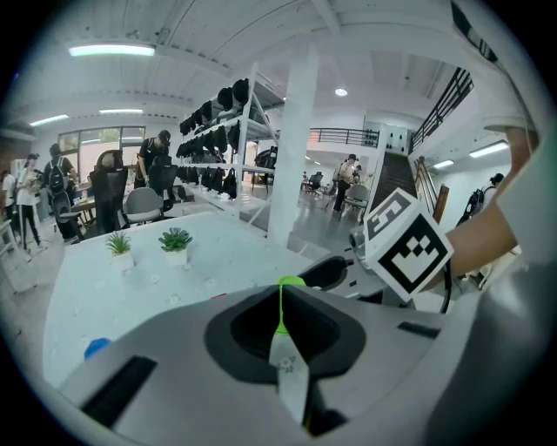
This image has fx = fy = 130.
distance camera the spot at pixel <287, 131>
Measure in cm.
119.1 centimetres

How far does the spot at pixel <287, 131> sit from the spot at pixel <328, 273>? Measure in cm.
141.6 centimetres

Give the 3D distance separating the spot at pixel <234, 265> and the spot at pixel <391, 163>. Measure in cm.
564.9 centimetres

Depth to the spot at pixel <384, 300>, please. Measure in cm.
8.9 centimetres

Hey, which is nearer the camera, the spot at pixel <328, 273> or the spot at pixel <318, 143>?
The spot at pixel <328, 273>

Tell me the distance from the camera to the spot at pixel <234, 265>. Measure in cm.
30.8 centimetres

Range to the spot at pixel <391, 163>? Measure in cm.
358.0 centimetres

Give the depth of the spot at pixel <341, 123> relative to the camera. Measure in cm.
495.4 centimetres

